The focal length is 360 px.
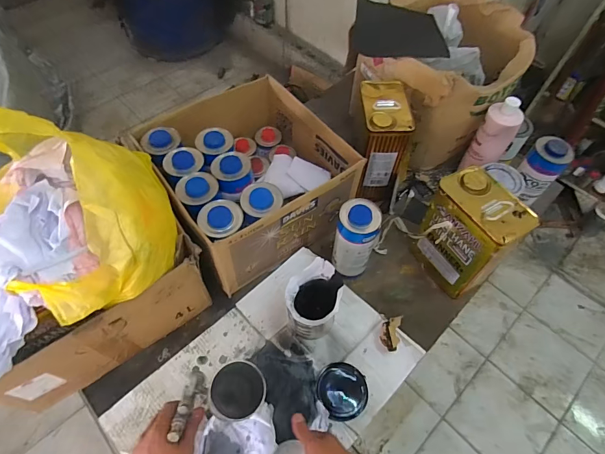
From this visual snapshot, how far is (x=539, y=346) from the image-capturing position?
1.45 metres

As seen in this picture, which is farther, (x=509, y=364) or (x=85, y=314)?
(x=509, y=364)

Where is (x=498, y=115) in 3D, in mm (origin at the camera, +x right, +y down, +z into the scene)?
(450, -256, 839)

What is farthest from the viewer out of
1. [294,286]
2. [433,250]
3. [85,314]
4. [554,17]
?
[554,17]

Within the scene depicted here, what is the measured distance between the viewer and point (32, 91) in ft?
5.41

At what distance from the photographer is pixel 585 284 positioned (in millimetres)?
1671

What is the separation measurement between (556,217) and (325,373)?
5.588ft

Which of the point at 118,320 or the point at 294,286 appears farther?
the point at 294,286

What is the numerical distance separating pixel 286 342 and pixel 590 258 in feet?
5.42

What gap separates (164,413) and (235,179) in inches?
16.92

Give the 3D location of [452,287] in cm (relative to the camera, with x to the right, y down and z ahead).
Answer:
(32.7, 13.3, 79.8)

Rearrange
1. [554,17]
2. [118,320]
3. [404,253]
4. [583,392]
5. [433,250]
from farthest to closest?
[554,17], [583,392], [404,253], [433,250], [118,320]

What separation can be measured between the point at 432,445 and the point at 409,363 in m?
0.75

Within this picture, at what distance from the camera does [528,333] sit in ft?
4.80

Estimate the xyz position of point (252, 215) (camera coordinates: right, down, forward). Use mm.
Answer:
(-93, -21, 685)

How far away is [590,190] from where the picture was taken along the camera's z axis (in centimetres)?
172.2

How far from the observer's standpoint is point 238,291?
80.9 centimetres

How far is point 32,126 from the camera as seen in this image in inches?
18.85

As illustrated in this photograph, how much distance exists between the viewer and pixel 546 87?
4.942ft

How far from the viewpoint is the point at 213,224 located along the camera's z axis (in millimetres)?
674

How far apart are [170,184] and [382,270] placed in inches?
19.47

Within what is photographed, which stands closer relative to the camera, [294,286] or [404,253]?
[294,286]

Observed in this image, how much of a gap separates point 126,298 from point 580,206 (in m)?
2.04
